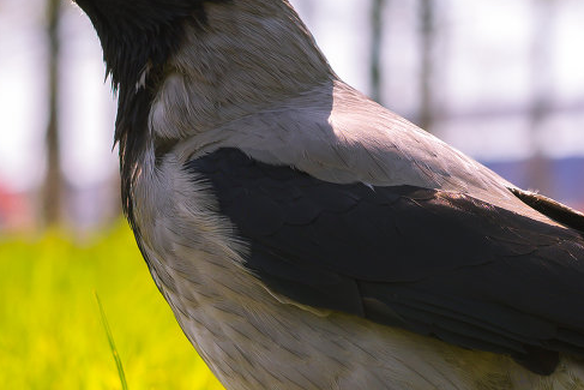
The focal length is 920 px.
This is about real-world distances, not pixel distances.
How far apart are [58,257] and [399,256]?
19.4ft

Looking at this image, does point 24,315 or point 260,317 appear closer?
point 260,317

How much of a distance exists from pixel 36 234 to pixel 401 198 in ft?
32.1

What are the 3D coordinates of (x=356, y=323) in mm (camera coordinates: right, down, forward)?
(155, 304, 2189)

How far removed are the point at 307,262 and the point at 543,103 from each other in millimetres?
20249

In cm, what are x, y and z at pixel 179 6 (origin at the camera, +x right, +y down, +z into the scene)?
(-32, -54, 276)

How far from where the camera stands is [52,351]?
175 inches

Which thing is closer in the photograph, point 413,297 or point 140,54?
point 413,297

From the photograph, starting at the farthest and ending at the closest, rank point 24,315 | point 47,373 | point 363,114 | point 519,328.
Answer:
point 24,315
point 47,373
point 363,114
point 519,328

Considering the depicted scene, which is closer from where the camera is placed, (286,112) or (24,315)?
(286,112)

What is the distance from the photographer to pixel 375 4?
55.0ft

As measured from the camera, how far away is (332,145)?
2353mm

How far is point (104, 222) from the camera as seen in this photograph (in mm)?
12118

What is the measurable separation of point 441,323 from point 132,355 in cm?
246

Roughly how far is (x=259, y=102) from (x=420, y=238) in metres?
0.73

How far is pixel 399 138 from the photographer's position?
2380 millimetres

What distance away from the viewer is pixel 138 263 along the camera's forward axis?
729cm

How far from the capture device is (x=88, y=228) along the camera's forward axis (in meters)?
11.3

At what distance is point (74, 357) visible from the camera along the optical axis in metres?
4.24

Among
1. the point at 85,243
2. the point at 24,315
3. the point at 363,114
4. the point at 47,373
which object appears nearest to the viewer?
the point at 363,114

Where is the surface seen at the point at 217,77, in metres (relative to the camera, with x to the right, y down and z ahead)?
(-0.20, -0.33, 2.67)

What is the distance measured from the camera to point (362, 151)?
7.63 feet

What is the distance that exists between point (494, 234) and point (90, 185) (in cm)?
2585
